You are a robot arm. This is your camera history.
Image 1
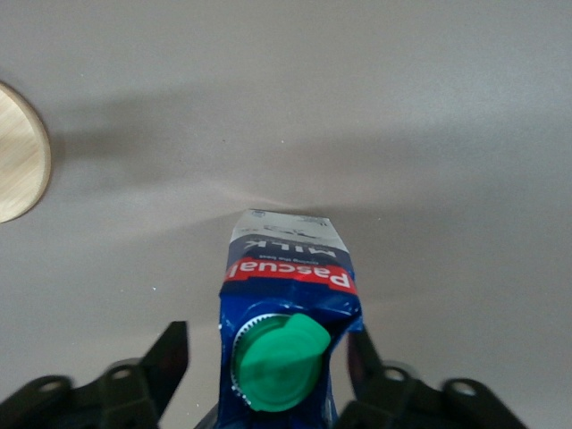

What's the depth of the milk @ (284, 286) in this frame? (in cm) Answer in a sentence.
The camera sees the milk @ (284, 286) at a depth of 13.2 cm.
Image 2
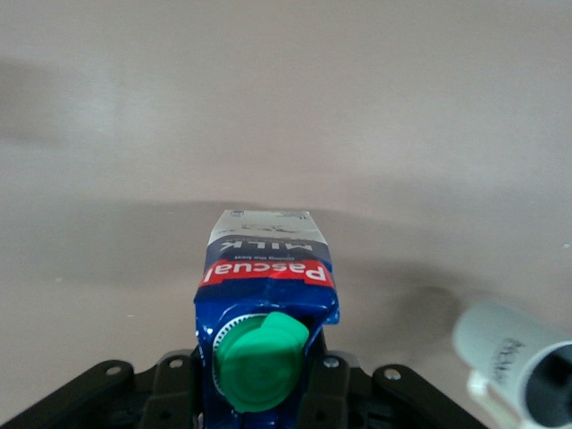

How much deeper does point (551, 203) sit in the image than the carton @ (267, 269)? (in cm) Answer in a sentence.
In this image, point (551, 203) is behind the carton @ (267, 269) by roughly 27.3 cm.
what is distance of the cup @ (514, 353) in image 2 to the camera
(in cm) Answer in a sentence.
The distance between the lens and the cup @ (514, 353) in image 2 is 30.9 cm.
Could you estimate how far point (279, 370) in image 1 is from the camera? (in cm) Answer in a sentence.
The depth of point (279, 370) in image 1 is 12.0 cm.
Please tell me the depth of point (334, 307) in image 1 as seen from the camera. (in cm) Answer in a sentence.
Point (334, 307) in image 1 lies at roughly 12.8 cm from the camera.
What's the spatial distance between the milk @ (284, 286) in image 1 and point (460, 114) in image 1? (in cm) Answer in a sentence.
Between the milk @ (284, 286) in image 1 and point (460, 114) in image 1, the distance is 24.8 cm.
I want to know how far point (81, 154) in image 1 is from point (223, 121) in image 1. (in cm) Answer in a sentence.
The distance separating point (81, 154) in image 1 and point (223, 121) in image 1 is roughly 12.3 cm.
